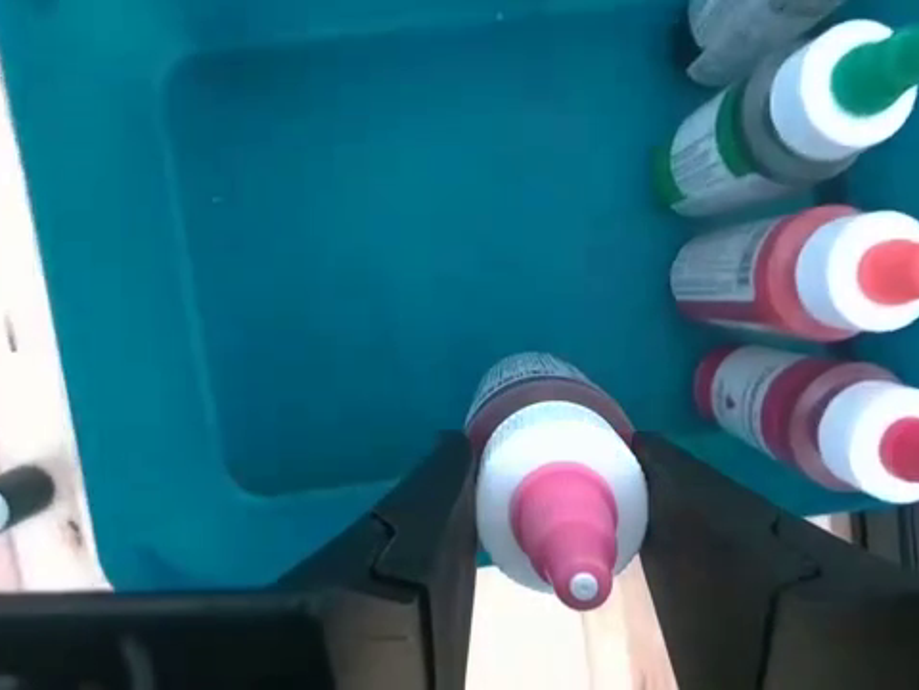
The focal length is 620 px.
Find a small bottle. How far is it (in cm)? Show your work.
Location: (822, 275)
Endpoints: (831, 206), (831, 340)
Apparent span = 340 - 206 = 134 px
True span ≈ 3.3 cm
Distance from the camera = focal length · true span / apparent span = 620 · 3.3 / 134 = 15.3 cm
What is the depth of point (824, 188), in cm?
22.6
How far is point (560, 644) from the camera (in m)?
0.246
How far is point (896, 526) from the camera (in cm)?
23.4
